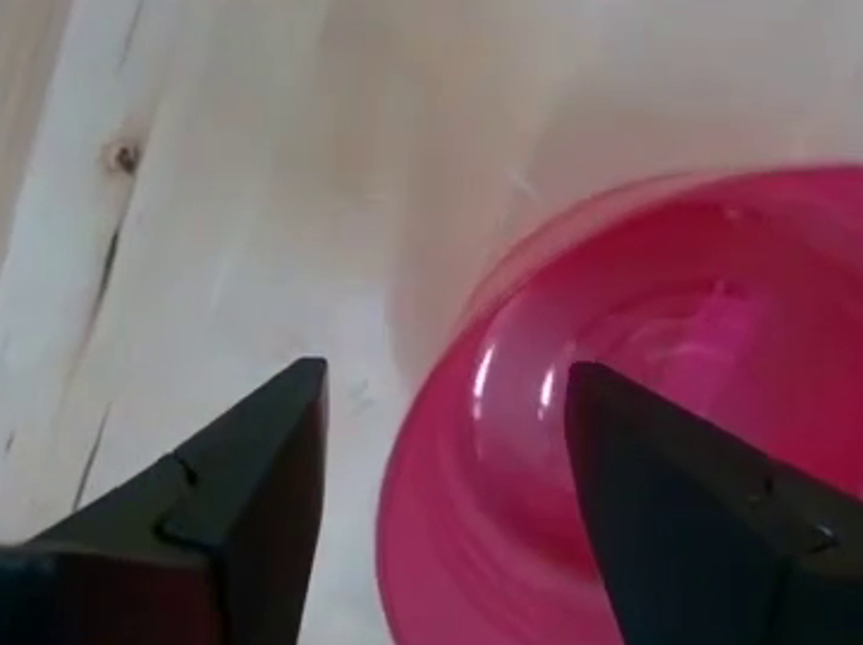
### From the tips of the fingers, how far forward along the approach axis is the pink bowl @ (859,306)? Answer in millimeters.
44 mm.

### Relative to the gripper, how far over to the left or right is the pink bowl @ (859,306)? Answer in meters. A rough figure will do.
Right: 0.08 m.

